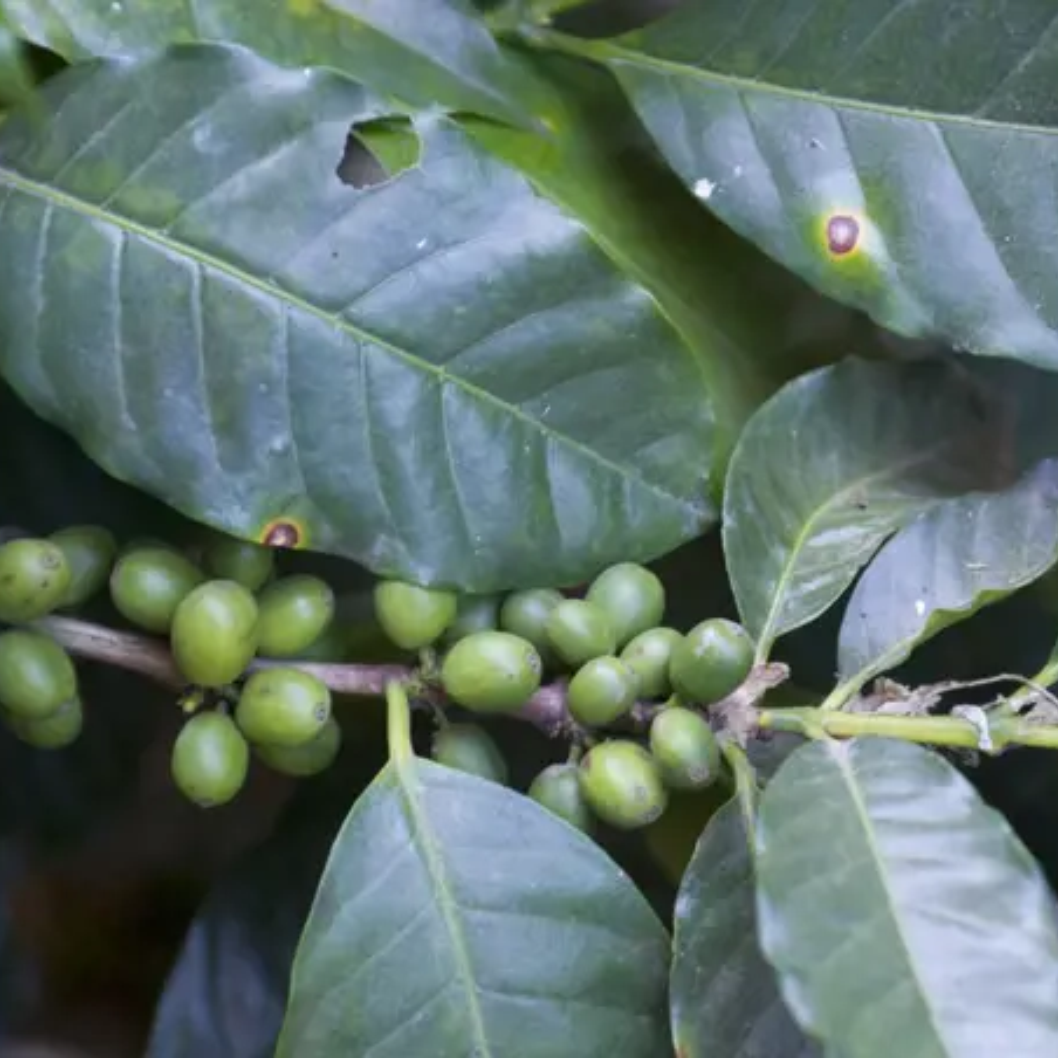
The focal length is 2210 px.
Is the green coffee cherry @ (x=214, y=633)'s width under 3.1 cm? yep
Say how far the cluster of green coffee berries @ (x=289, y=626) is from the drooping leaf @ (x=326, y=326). Somewhere around 4.4 cm.
